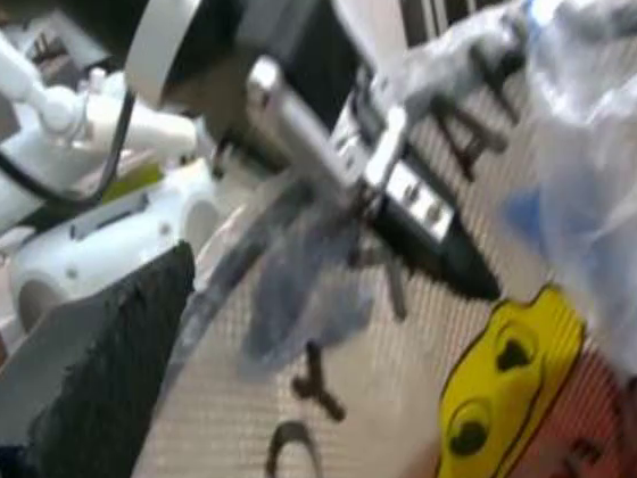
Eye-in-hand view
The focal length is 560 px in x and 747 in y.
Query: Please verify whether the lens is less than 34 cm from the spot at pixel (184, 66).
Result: Yes
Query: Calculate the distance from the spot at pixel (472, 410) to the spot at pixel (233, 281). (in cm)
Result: Around 10.2 cm
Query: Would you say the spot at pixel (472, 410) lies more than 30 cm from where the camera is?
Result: No
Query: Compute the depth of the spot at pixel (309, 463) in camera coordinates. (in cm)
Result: Around 20.6 cm
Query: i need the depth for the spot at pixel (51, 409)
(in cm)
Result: Around 8.1 cm
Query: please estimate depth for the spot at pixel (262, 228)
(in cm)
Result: Around 19.5 cm
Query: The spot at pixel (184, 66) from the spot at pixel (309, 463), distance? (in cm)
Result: Around 11.3 cm
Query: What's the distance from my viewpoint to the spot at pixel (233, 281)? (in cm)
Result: Around 19.2 cm
